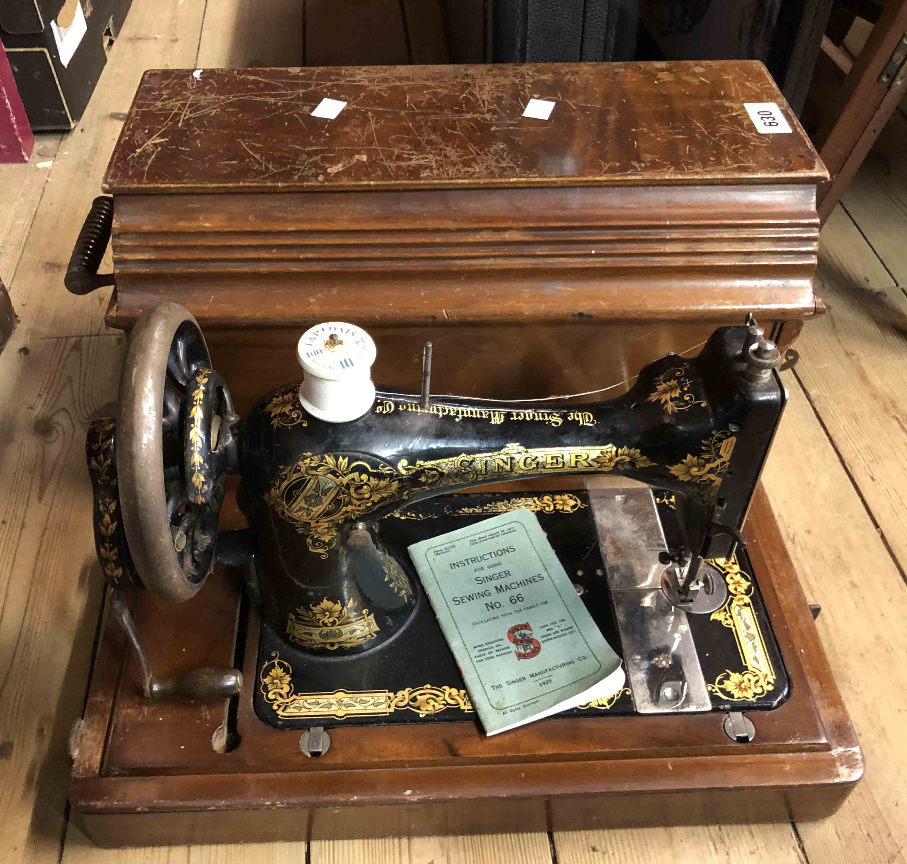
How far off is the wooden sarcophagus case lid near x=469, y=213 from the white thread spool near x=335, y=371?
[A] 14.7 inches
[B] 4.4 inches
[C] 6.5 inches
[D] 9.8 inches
D
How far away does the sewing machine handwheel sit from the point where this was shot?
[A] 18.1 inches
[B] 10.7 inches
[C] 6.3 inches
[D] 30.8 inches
D
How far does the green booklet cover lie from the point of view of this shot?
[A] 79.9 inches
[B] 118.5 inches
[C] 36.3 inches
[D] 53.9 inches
C
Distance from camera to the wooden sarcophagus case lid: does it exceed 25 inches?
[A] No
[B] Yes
B
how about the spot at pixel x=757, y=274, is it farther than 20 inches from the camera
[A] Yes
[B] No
A
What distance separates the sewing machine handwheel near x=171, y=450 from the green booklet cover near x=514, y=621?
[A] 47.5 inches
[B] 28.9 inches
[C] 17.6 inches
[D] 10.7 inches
D
